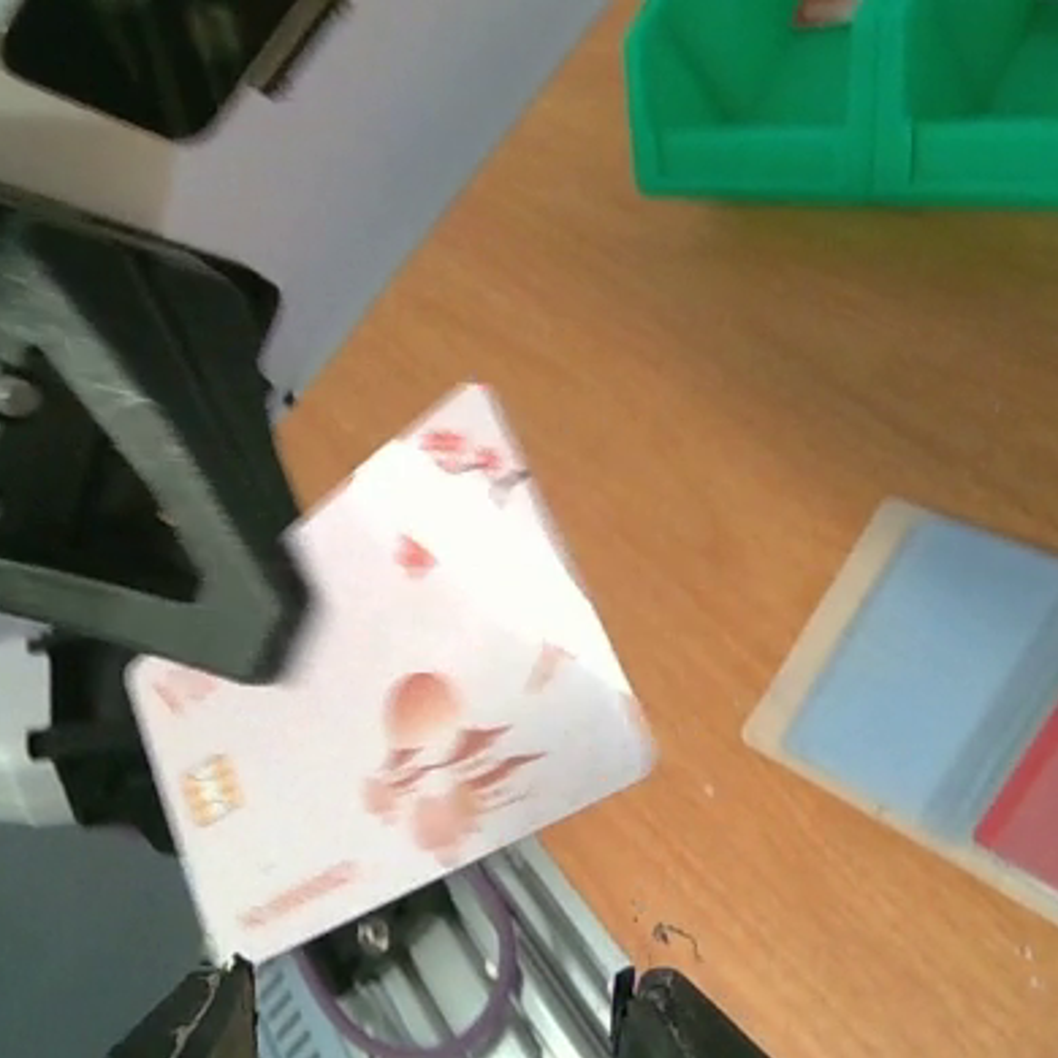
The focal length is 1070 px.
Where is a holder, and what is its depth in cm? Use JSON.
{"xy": [923, 693], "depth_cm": 35.4}
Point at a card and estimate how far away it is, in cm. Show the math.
Pixel: (394, 720)
Edge pixels: (287, 534), (449, 872)
Size in the image = √((449 - 287)² + (872 - 534)²) = 375 px
True size ≈ 5.3 cm
Depth = focal length · true size / size in the image = 1070 · 5.3 / 375 = 15.1 cm
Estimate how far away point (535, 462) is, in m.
0.51
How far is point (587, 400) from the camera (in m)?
0.51
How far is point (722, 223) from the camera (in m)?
0.49
